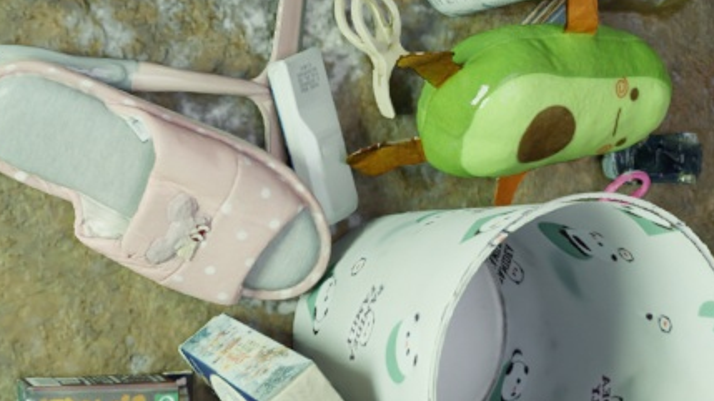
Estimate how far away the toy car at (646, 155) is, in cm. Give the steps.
Opposite edges: (601, 158), (702, 157)
Actual size across the line of sight ≈ 8.1 cm
Size in the image = sqrt((702 - 601)^2 + (158 - 157)^2) = 101 px
Focal length ≈ 1530 px
Distance from the camera = focal length * actual size / size in the image = 1530 * 8.1 / 101 = 122.7 cm
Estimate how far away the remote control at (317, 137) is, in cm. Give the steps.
Opposite edges: (290, 54), (337, 226)
Actual size across the line of sight ≈ 12.7 cm
Size in the image = sqrt((337 - 290)^2 + (226 - 54)^2) = 178 px
Distance from the camera = focal length * actual size / size in the image = 1530 * 12.7 / 178 = 109.2 cm
